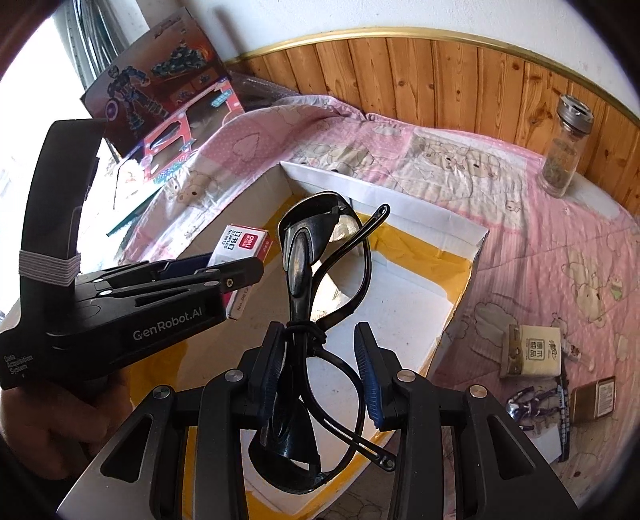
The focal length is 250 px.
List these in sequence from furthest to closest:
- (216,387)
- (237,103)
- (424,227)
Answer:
(237,103)
(424,227)
(216,387)

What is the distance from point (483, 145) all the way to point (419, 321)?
0.39 metres

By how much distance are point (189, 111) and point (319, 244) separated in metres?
0.70

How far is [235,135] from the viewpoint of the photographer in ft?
1.48

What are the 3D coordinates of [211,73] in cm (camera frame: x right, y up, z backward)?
(-31.3, 56.8, -51.6)

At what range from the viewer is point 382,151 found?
0.43 meters

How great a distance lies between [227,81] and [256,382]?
29.63 inches

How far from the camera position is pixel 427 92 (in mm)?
381

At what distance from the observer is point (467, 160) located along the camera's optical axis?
365mm

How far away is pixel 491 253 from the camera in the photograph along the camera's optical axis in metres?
0.26

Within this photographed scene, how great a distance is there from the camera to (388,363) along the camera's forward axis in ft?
0.28

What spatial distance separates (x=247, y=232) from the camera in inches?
7.30

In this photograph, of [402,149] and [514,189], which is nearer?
[514,189]

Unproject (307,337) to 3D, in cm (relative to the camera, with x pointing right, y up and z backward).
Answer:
(-0.4, -3.4, -11.3)

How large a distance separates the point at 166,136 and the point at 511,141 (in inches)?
34.01

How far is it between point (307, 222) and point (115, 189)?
2.504 ft

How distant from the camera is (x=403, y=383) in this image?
2.88 inches

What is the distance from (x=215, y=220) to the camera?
22.8 centimetres

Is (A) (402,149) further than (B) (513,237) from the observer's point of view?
Yes

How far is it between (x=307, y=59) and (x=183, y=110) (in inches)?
15.08

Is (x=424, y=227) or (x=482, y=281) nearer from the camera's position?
(x=424, y=227)

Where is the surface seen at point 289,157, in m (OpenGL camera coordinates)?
(-0.059, 0.233, -0.493)

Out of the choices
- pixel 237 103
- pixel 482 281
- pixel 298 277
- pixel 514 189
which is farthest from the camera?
pixel 237 103
